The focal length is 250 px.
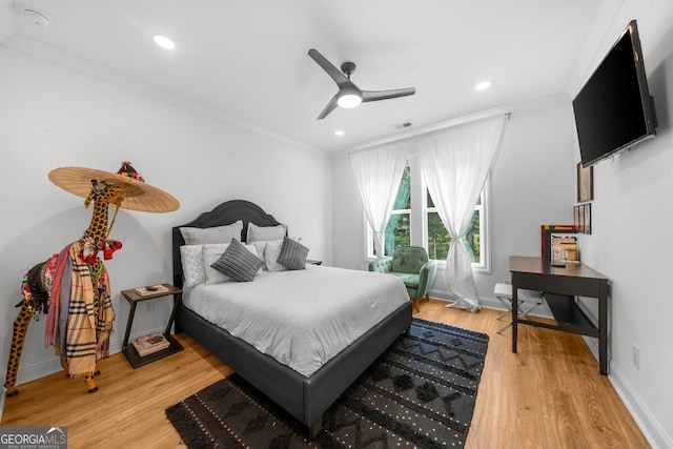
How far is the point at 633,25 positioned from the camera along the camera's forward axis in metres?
1.30

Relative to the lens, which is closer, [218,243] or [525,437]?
[525,437]

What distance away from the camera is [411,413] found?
1.59m

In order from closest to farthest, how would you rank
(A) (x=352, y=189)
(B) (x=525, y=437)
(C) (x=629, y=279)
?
1. (B) (x=525, y=437)
2. (C) (x=629, y=279)
3. (A) (x=352, y=189)

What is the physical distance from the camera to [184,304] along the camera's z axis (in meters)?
2.64

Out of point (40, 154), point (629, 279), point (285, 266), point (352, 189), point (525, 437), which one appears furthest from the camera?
point (352, 189)

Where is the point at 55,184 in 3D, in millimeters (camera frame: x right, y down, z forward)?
(-2280, -324, 2002)

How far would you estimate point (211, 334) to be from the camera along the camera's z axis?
7.02ft

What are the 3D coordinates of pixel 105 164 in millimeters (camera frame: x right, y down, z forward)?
(-2229, -579, 2385)

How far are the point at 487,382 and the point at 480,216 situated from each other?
2.35 m

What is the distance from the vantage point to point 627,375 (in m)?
1.67

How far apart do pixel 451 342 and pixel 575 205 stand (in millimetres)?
2168

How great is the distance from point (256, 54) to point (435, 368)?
314 centimetres

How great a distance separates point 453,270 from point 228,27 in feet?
12.3

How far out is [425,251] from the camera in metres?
3.82

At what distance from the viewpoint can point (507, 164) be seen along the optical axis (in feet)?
10.9

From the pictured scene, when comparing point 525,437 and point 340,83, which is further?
point 340,83

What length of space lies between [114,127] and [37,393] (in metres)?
2.29

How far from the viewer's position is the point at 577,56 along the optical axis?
7.48 ft

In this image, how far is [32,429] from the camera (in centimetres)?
148

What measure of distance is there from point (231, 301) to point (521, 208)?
359 cm

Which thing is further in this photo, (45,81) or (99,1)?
(45,81)

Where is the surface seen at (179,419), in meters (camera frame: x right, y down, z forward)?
(-1.00, 1.23, 1.56)
